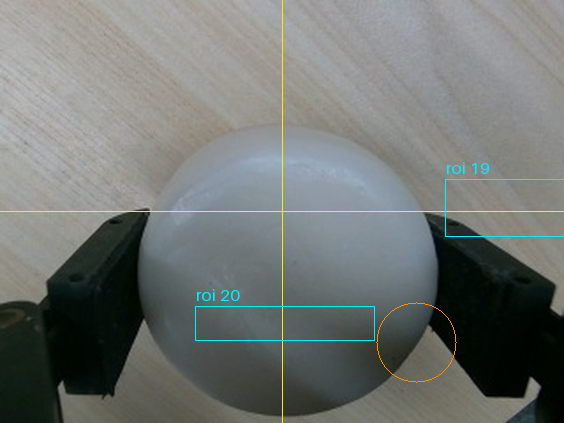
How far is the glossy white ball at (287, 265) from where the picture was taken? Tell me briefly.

The glossy white ball at (287, 265) is at a depth of 2.9 in.

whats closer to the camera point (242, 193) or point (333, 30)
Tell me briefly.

From the camera's viewpoint, the closer of point (242, 193) and point (333, 30) is point (242, 193).

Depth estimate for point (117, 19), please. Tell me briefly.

Point (117, 19) has a depth from the camera of 4.2 in.

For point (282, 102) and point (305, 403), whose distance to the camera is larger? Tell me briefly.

Seen from the camera, of point (282, 102) and point (305, 403) the further one is point (282, 102).

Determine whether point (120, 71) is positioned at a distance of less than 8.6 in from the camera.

yes

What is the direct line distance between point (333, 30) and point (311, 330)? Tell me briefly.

The vector from point (333, 30) to point (311, 330) has a length of 3.4 in.

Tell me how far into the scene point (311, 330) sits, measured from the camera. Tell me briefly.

Point (311, 330) sits 3.0 in from the camera.

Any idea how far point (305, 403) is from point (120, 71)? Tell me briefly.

Going straight from point (305, 403) to point (120, 71) covers 4.0 in.

